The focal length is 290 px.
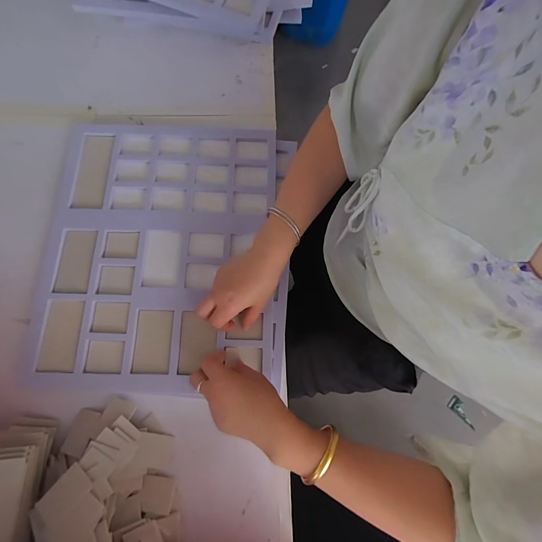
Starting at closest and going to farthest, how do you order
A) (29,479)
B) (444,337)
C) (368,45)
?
1. (444,337)
2. (368,45)
3. (29,479)

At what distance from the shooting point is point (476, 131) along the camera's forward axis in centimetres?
18.2

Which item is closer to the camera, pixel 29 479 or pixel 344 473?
pixel 344 473

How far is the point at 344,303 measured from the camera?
1.478ft

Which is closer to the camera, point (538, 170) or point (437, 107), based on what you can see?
point (538, 170)

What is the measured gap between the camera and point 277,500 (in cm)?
39.5

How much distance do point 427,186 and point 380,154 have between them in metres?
0.160

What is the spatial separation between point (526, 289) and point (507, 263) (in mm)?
19

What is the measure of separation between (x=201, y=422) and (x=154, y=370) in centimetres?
9.8

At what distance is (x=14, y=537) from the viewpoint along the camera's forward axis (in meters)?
0.316

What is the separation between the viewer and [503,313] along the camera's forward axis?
19.1cm

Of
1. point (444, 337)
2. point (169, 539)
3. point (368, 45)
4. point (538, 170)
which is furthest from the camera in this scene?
point (169, 539)

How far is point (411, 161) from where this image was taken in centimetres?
22.8

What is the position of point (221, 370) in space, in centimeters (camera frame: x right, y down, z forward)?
(-6.0, 11.9, 35.1)

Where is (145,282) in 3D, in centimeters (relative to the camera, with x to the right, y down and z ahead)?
(-18.9, 1.7, 43.7)

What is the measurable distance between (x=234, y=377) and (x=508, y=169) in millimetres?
309

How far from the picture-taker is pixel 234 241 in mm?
462

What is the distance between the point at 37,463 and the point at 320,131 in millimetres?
523

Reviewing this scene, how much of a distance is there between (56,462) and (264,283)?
35.8 centimetres

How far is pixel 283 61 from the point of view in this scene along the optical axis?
4.725 feet

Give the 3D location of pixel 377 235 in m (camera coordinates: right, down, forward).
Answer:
(0.102, -0.034, 0.283)

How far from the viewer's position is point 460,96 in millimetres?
176
